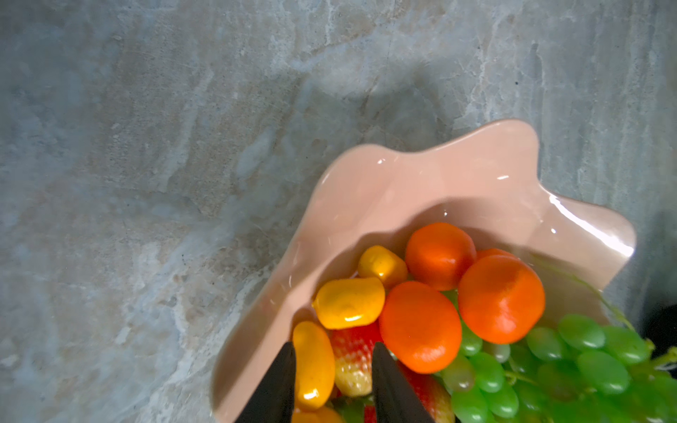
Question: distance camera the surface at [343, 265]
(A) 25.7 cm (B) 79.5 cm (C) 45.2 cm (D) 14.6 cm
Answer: D

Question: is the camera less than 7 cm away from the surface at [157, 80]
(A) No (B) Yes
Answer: A

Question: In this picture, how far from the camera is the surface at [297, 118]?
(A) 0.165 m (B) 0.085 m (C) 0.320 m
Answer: A

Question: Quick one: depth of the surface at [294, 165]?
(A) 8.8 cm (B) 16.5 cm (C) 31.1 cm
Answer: B

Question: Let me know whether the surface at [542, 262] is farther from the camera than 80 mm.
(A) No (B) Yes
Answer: B

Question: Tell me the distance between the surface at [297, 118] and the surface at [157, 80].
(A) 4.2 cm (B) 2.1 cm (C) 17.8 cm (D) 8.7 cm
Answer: D

